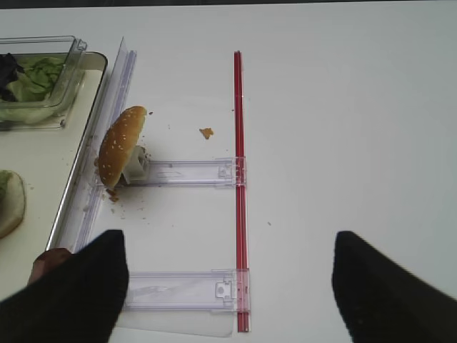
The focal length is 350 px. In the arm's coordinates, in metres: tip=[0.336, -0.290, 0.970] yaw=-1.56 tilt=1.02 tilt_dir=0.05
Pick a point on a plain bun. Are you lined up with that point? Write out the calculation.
Plain bun: at (122, 146)
Where the gripper would land, going straight down: below the image
Offset right in the image ≈ -0.112 m
Offset up in the image ≈ 0.165 m
Image right, in the arm's axes = (cos(yaw), sin(yaw)) = (cos(-1.56), sin(-1.56)) = (0.011, -1.000)
Image up, in the arm's axes = (-sin(yaw), cos(yaw)) = (1.000, 0.011)
Move = offset right × image right + offset up × image up = -0.112 × (0.011, -1.000) + 0.165 × (1.000, 0.011) = (0.164, 0.114) m
Target = tip + move = (0.336, -0.290) + (0.164, 0.114) = (0.500, -0.176) m
Distance to move = √(0.164² + 0.114²) = 0.200 m
Lined up (within 0.02 m)? 0.200 ≥ 0.02, so no
